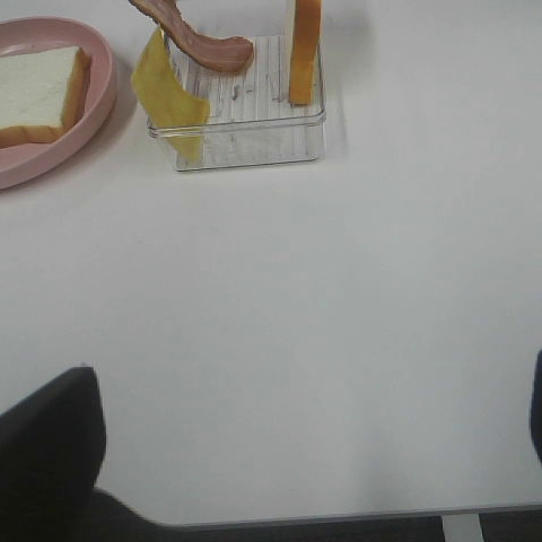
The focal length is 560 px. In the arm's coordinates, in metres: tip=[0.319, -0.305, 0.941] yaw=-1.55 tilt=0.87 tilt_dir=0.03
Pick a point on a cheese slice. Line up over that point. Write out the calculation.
Cheese slice: pixel (302, 34)
Where the gripper would land: (305, 496)
Error right in the image ≈ 0.000 m
Error up in the image ≈ 0.320 m
Image right, in the arm's axes = (cos(yaw), sin(yaw)) = (cos(-1.55), sin(-1.55)) = (0.021, -1.000)
Image up, in the arm's axes = (-sin(yaw), cos(yaw)) = (1.000, 0.021)
Move = error right · image right + error up · image up = 0.000 · (0.021, -1.000) + 0.320 · (1.000, 0.021) = (0.320, 0.007) m
Target = tip + move = (0.319, -0.305) + (0.320, 0.007) = (0.639, -0.298) m
Distance to move = √(0.320² + 0.007²) = 0.320 m
Lined up already (within 0.02 m)? 0.320 ≥ 0.02, so no
